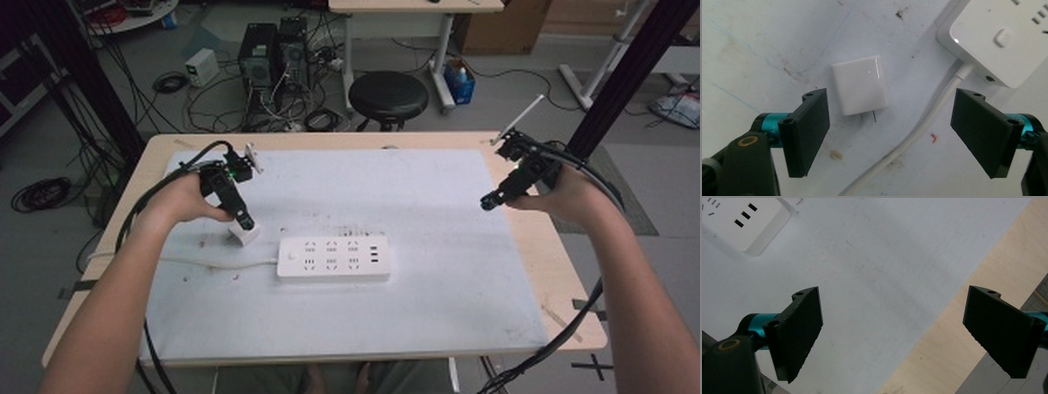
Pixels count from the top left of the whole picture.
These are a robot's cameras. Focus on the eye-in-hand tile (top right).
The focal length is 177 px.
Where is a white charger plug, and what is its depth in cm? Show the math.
Pixel: (861, 84)
Endpoints: (855, 60), (866, 112)
Apparent span = sqrt((866 - 855)^2 + (112 - 60)^2) = 53 px
Real span: about 5.1 cm
Distance = focal length * real span / apparent span = 177 * 5.1 / 53 = 17.0 cm
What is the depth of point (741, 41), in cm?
17.5
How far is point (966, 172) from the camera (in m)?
0.21
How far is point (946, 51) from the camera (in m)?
0.18
